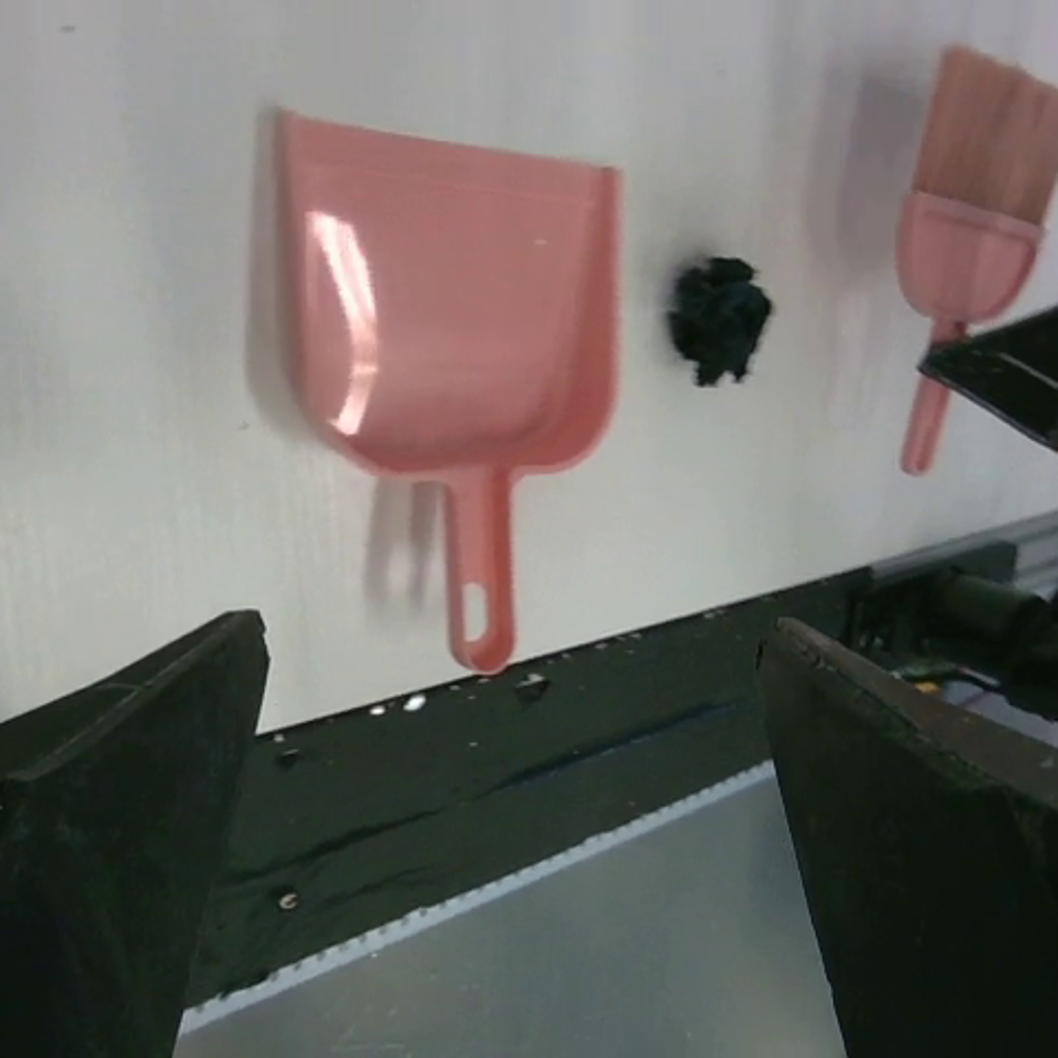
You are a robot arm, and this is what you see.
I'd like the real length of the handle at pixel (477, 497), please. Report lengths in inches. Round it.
Maybe 3 inches.

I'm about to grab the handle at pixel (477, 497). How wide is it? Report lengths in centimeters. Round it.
3 centimeters wide.

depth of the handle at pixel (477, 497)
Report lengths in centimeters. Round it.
Close to 34 centimeters.

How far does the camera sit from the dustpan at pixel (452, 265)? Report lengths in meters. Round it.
That's 0.34 meters.

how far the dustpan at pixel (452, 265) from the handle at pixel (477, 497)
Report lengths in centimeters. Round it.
Straight line: 9 centimeters.

